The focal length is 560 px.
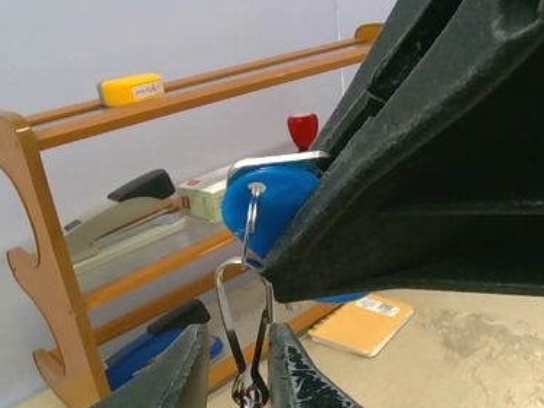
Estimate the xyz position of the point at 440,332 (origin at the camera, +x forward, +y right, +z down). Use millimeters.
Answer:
(607, 184, 140)

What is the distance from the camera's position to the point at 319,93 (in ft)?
2.773

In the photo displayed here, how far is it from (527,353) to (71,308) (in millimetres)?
437

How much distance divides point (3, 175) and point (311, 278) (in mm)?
540

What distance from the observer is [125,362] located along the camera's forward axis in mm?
552

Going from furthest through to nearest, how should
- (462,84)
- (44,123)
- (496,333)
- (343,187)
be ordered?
(496,333) → (44,123) → (343,187) → (462,84)

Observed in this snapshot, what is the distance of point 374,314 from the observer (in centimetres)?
64.2

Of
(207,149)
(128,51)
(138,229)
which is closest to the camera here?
(138,229)

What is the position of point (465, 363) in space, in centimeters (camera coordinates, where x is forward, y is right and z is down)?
(55.3, 19.3, 16.0)

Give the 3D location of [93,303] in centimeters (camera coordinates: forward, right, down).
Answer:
(44.2, -14.2, 7.9)

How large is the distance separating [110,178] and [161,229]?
126 millimetres

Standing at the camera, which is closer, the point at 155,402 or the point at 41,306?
the point at 155,402

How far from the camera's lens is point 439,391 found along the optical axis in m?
0.520

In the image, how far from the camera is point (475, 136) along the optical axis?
3.59 inches

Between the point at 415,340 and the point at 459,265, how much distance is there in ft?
1.695

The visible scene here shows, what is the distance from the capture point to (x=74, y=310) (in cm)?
43.0

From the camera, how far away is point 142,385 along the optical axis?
0.319 ft

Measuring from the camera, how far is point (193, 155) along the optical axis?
0.718 metres

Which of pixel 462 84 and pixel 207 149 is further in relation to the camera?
pixel 207 149

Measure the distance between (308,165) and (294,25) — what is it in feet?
2.381

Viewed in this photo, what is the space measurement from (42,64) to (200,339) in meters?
0.535

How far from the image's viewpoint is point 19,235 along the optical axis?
1.952ft

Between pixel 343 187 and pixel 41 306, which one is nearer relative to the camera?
pixel 343 187
